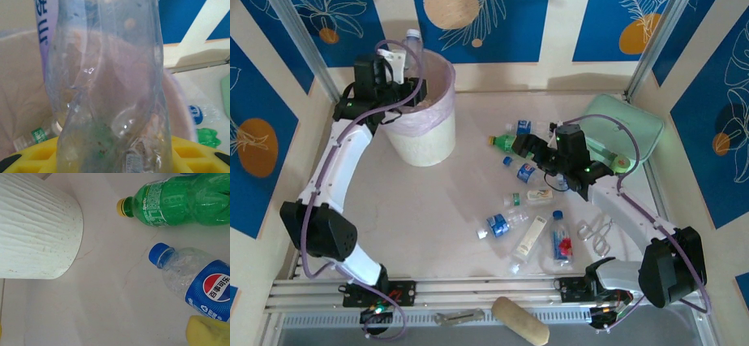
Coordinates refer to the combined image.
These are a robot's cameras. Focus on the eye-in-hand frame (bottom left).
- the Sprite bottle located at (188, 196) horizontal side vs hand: right
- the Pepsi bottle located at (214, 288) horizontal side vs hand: right
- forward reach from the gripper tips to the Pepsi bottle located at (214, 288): 7.2 cm
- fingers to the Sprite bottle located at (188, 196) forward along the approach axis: 13.9 cm
